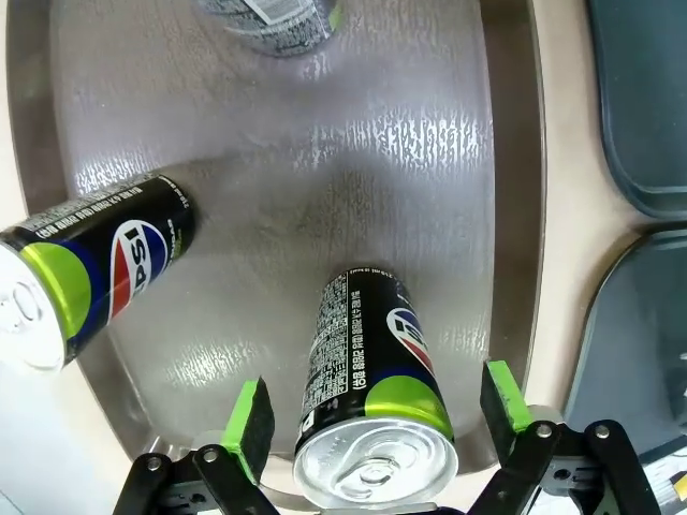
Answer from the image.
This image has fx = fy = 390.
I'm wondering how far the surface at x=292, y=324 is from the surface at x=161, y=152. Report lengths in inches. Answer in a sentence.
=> The estimated distance from the surface at x=292, y=324 to the surface at x=161, y=152 is 4.8 in.
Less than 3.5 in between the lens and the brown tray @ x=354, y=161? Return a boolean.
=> False
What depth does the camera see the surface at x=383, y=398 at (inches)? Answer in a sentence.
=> The surface at x=383, y=398 lies at roughly 4.2 in from the camera.
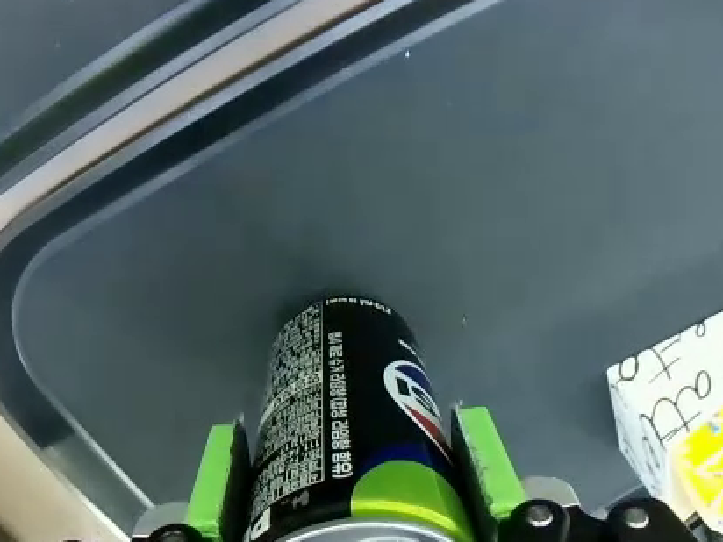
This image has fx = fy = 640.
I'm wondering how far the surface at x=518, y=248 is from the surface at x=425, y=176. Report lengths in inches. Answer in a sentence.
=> The estimated distance from the surface at x=518, y=248 to the surface at x=425, y=176 is 1.7 in.
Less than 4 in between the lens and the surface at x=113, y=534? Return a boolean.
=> False
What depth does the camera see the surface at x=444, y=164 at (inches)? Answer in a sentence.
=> The surface at x=444, y=164 lies at roughly 8.0 in from the camera.
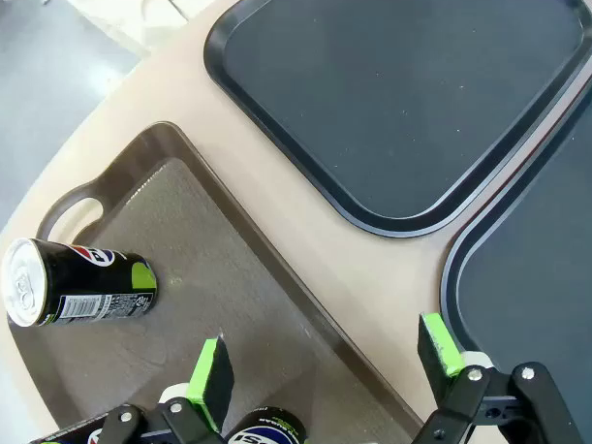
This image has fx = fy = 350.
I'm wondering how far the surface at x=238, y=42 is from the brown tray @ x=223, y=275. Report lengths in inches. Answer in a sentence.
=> The estimated distance from the surface at x=238, y=42 to the brown tray @ x=223, y=275 is 8.0 in.
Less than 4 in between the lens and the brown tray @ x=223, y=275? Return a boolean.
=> False
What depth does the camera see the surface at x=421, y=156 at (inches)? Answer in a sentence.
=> The surface at x=421, y=156 lies at roughly 9.5 in from the camera.
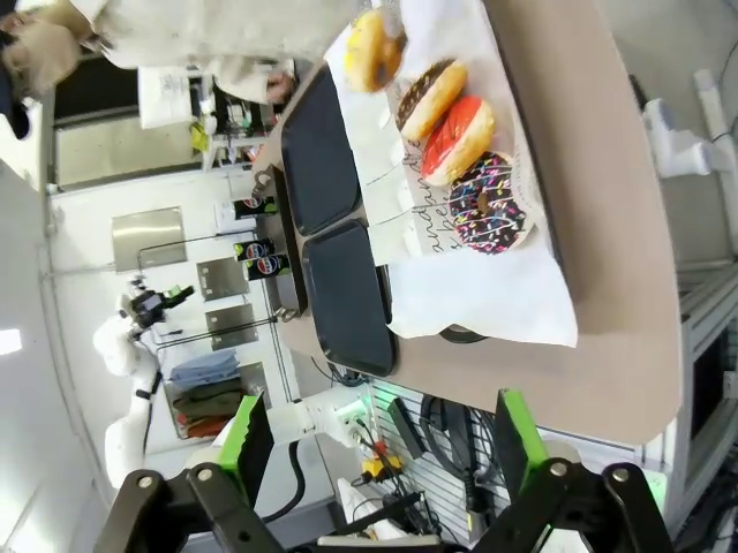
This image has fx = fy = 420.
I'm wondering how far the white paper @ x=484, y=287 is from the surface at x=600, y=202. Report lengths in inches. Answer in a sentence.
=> The estimated distance from the white paper @ x=484, y=287 to the surface at x=600, y=202 is 5.9 in.
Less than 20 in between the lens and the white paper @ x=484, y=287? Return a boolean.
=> True
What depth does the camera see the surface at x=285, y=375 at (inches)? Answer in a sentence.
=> The surface at x=285, y=375 lies at roughly 158.8 in from the camera.
